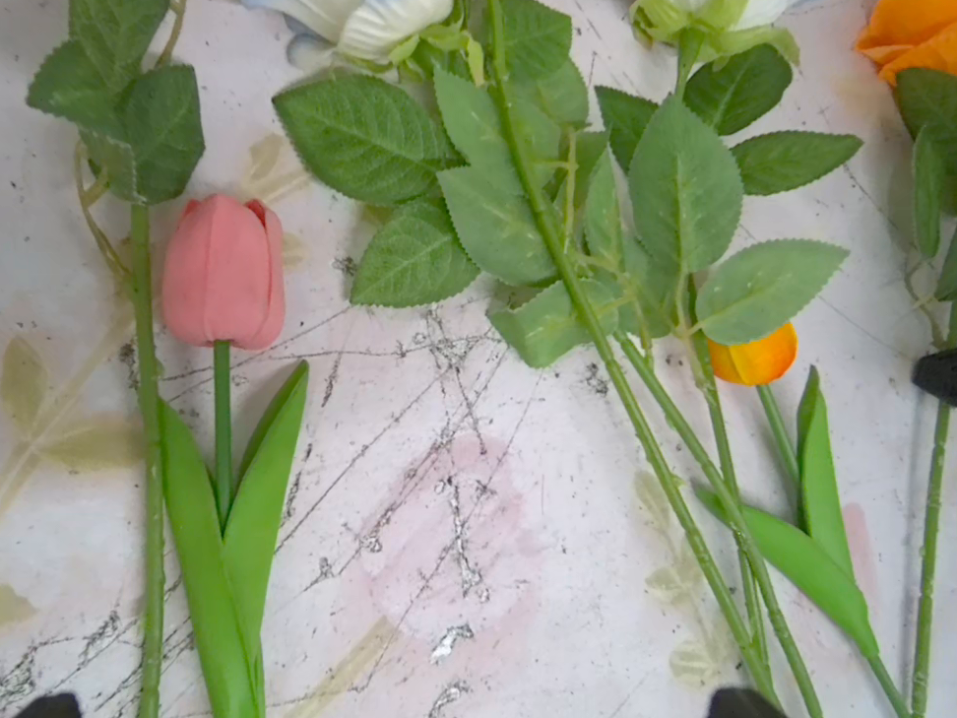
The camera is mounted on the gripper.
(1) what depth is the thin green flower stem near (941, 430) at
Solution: About 33.9 cm
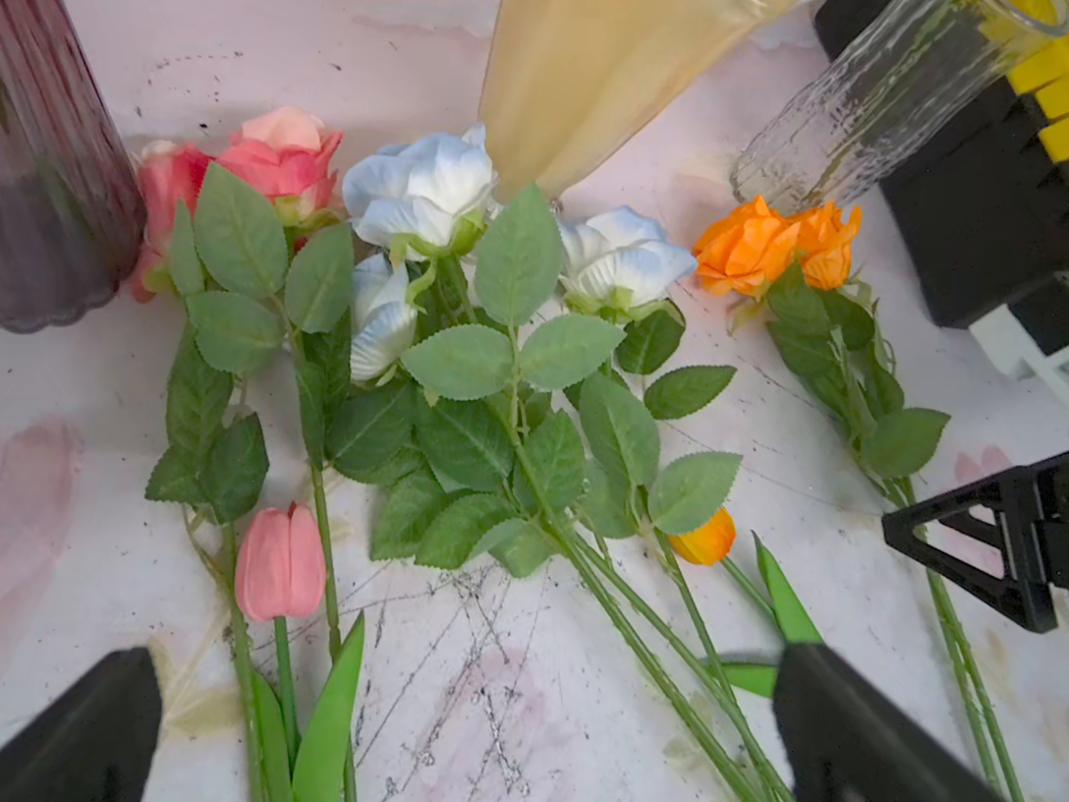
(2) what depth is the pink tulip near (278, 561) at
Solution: About 27.0 cm
